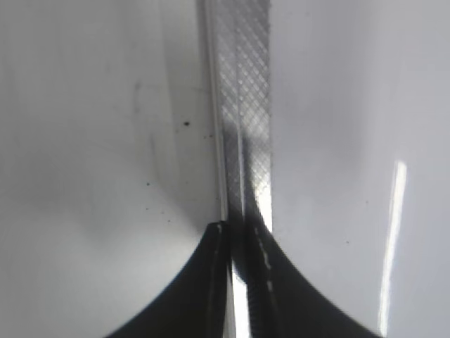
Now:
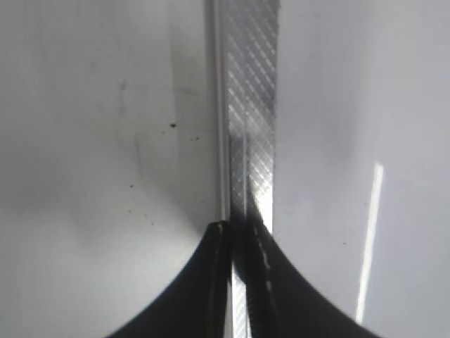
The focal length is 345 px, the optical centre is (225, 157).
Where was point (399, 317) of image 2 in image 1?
[424, 319]
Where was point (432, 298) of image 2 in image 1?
out of view
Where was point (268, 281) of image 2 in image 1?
on the gripper
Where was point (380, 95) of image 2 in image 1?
[397, 90]
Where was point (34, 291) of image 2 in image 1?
[56, 292]
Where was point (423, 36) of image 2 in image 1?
[440, 29]
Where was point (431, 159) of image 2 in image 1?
out of view
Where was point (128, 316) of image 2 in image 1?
hidden
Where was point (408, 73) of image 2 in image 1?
[426, 67]
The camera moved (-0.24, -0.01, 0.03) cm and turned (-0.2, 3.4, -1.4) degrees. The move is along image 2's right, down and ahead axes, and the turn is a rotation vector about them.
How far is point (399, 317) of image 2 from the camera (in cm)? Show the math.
Same point in image 1: (424, 319)
Lens distortion: small
With the camera's turn undone = (424, 319) rotated by (0.2, -3.4, 1.4) degrees = (393, 317)
Shift in x = 393 - 399 = -6 px, too small to triangulate
Estimated depth ≈ 16.8 cm
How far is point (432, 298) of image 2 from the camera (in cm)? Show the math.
Same point in image 1: out of view, so can't triangulate
Estimated depth ≈ 16.9 cm
